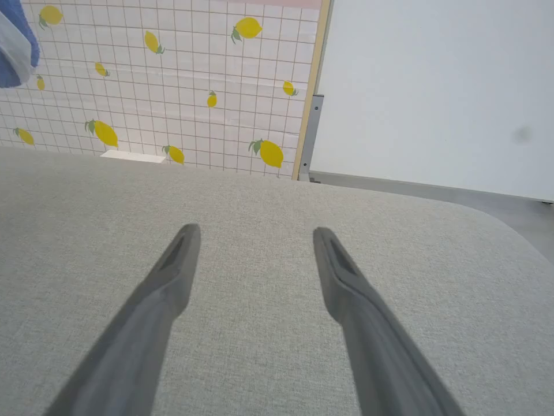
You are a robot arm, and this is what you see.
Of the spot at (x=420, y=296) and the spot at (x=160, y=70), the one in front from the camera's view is the spot at (x=420, y=296).
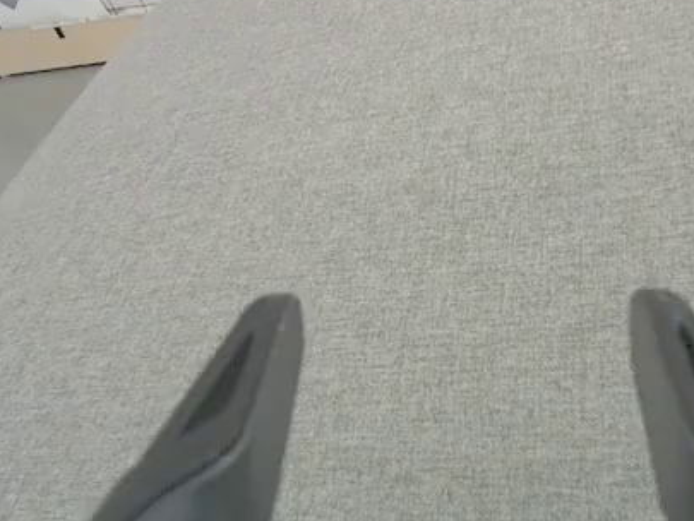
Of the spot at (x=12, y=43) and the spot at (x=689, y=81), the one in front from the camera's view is the spot at (x=689, y=81).
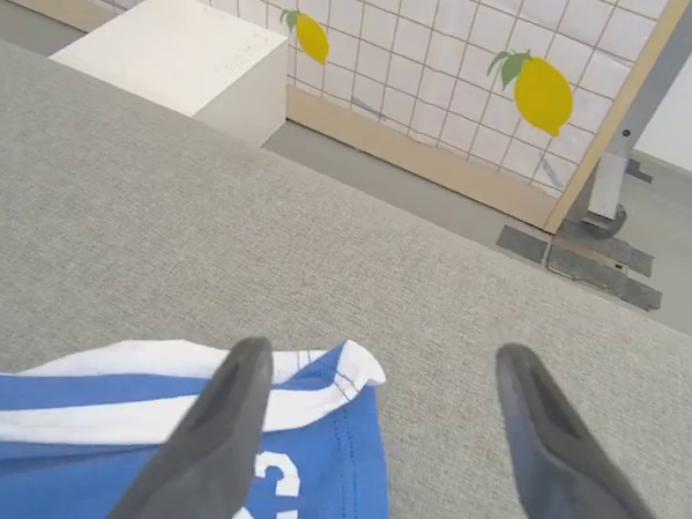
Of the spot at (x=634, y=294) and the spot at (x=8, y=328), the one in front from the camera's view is the spot at (x=8, y=328).
